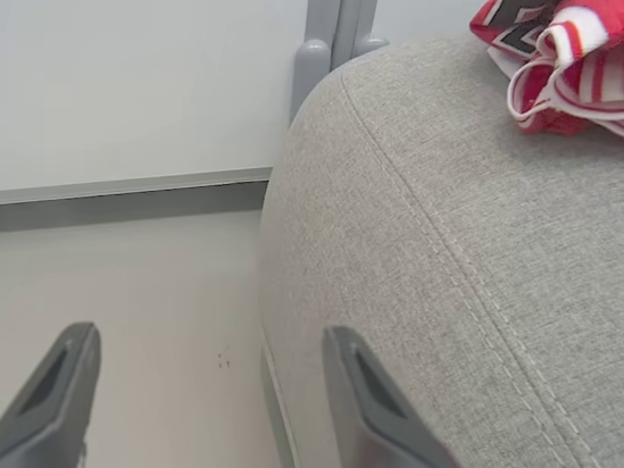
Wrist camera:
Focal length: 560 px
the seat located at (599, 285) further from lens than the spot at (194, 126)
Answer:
no
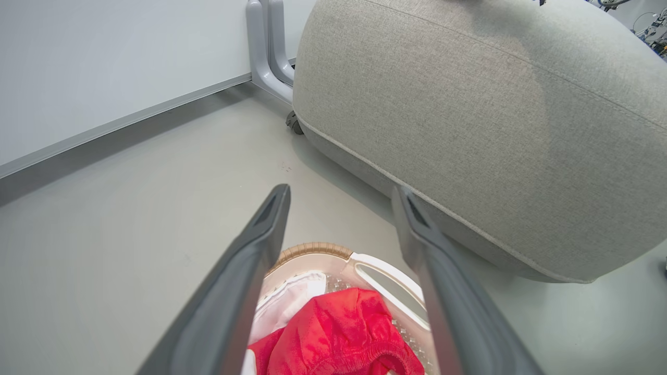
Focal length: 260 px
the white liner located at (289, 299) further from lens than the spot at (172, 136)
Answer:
no
